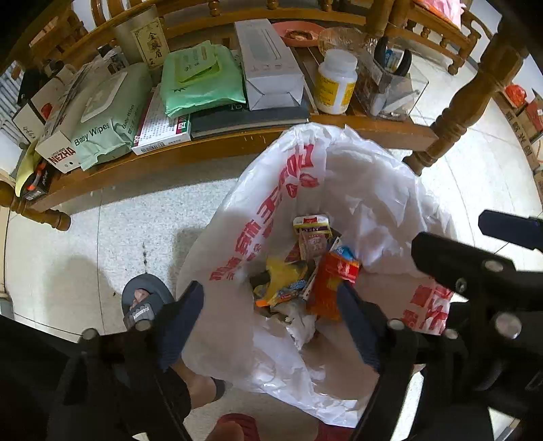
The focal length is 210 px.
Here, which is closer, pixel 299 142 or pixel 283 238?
pixel 299 142

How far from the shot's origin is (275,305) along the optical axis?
0.965 ft

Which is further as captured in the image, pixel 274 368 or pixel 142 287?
pixel 142 287

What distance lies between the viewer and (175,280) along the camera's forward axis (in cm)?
36.3

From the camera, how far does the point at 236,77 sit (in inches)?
7.80

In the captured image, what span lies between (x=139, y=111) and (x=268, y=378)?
352mm

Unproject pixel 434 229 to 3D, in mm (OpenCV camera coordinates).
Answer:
(175, 1, 171)

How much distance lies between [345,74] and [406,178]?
5.39 inches

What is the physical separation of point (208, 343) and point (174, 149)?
22.6 cm

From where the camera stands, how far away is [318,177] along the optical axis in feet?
0.748

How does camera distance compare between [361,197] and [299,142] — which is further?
[361,197]

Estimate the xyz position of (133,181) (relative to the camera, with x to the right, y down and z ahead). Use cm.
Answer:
(-32.9, -11.2, 41.7)

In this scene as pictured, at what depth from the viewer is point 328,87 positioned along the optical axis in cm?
20.2

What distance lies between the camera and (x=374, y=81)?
0.641 ft

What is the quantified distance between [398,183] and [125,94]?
35.1 cm

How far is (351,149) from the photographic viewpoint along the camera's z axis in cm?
17.5

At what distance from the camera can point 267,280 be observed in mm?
305

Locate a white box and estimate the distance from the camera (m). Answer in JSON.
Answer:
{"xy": [268, 64], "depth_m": 0.186}
